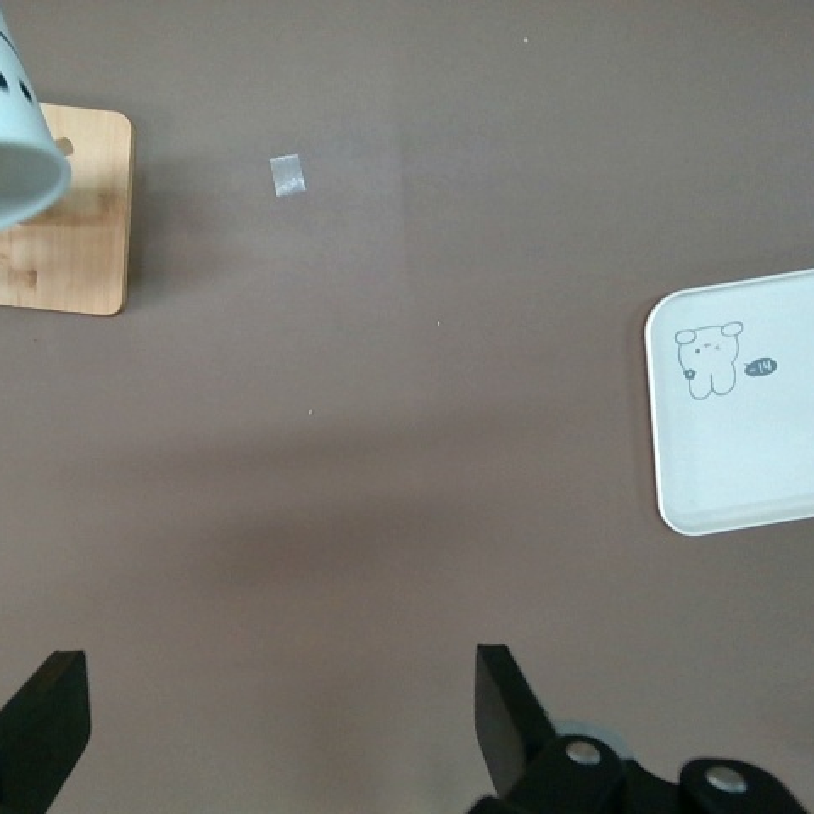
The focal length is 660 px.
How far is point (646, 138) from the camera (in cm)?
53.6
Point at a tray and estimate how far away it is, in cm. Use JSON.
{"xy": [753, 360], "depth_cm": 56.8}
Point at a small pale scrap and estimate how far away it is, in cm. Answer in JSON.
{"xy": [285, 168], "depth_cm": 53.6}
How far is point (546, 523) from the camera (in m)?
0.591
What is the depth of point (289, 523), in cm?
58.6
